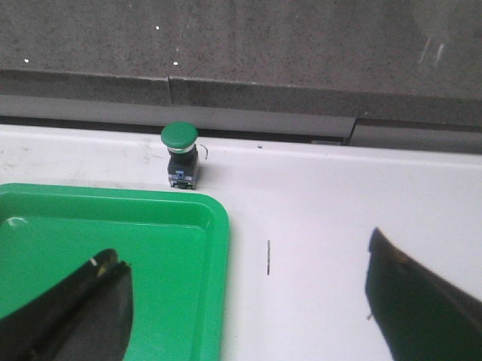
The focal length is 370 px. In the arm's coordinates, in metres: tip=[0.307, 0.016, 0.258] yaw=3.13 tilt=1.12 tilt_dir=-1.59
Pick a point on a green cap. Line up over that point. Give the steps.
Green cap: pixel (179, 134)
Going straight down, the gripper lands: below the picture
Error right in the picture ~ -0.065 m
Error up in the picture ~ 0.235 m
Picture right, in the arm's axes = (cos(yaw), sin(yaw)) = (cos(3.13), sin(3.13)) = (-1.000, 0.012)
Picture up, in the arm's axes = (-sin(yaw), cos(yaw)) = (-0.012, -1.000)
Move = error right * picture right + error up * picture up = -0.065 * (-1.000, 0.012) + 0.235 * (-0.012, -1.000) = (0.062, -0.236) m
Target = tip + move = (0.307, 0.016) + (0.062, -0.236) = (0.369, -0.220) m
Distance to move = sqrt(0.062**2 + (-0.236)**2) = 0.244 m
Already lined up (within 0.02 m)? 0.244 >= 0.02, so no
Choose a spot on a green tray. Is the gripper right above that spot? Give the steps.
Green tray: pixel (171, 235)
Going straight down, the gripper lands: below the picture
Error right in the picture ~ -0.076 m
Error up in the picture ~ 0.164 m
Picture right, in the arm's axes = (cos(yaw), sin(yaw)) = (cos(3.13), sin(3.13)) = (-1.000, 0.012)
Picture up, in the arm's axes = (-sin(yaw), cos(yaw)) = (-0.012, -1.000)
Move = error right * picture right + error up * picture up = -0.076 * (-1.000, 0.012) + 0.164 * (-0.012, -1.000) = (0.074, -0.165) m
Target = tip + move = (0.307, 0.016) + (0.074, -0.165) = (0.381, -0.149) m
Distance to move = sqrt(0.074**2 + (-0.165)**2) = 0.181 m
Lined up (within 0.02 m)? 0.181 >= 0.02, so no
